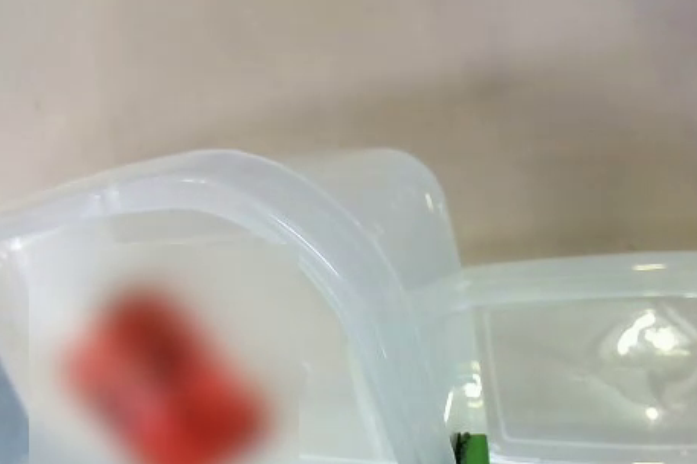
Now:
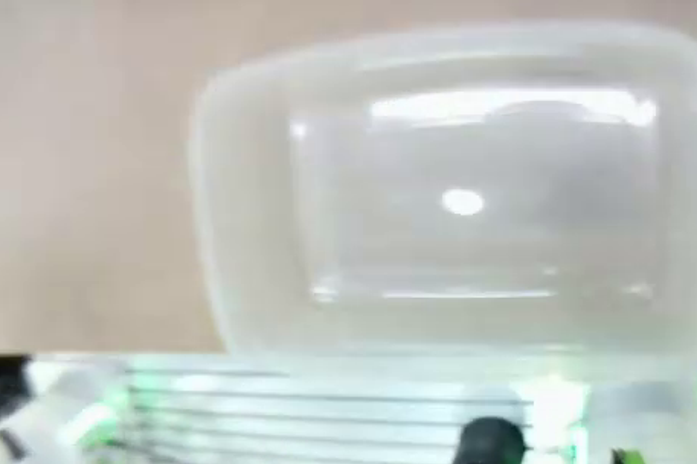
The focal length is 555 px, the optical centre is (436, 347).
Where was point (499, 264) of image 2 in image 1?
[689, 440]
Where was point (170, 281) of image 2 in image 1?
[310, 429]
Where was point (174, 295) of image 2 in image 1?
[316, 442]
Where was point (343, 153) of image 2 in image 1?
[520, 324]
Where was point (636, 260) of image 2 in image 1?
out of view
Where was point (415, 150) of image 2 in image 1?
[607, 327]
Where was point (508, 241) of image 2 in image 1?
out of view
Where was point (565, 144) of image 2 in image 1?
out of view
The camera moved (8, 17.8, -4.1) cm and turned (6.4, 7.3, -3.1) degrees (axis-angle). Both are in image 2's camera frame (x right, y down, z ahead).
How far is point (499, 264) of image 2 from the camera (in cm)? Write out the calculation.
In image 1: (689, 440)
Lens distortion: too large to triangulate
Depth by eye ≈ 41.4 cm
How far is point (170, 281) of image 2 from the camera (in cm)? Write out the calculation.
In image 1: (310, 429)
Lens distortion: too large to triangulate
Depth by eye ≈ 48.6 cm
